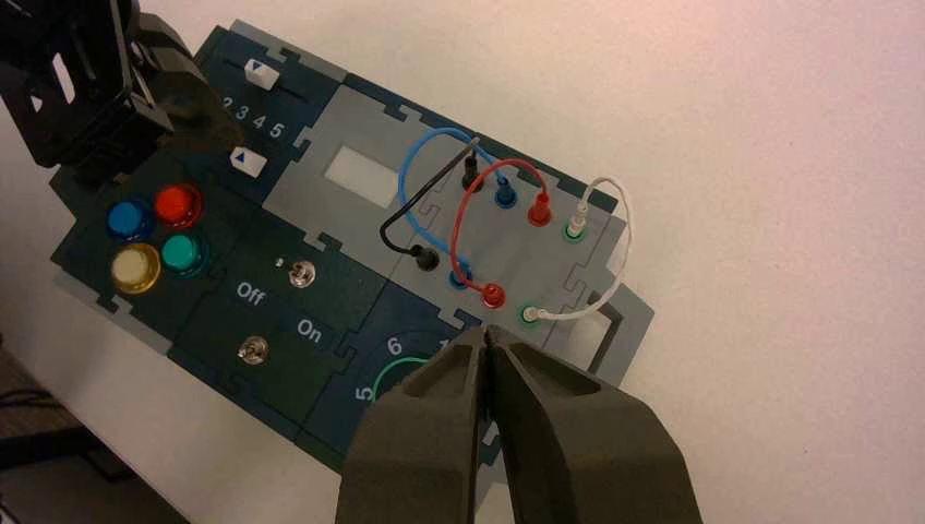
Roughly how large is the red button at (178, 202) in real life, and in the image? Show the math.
Real span ≈ 2.8 cm
Edge pixels: (178, 185), (178, 228)
Apparent span = 228 − 185 = 43 px
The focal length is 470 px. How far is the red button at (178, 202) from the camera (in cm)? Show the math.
Distance = focal length × real span / apparent span = 470 × 2.8 / 43 = 30.6 cm
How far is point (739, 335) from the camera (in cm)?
33.5
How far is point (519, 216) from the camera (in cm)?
28.0
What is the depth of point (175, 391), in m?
0.366
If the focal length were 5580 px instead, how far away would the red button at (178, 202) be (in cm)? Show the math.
Distance = focal length × real span / apparent span = 5580 × 2.8 / 43 = 363.3 cm
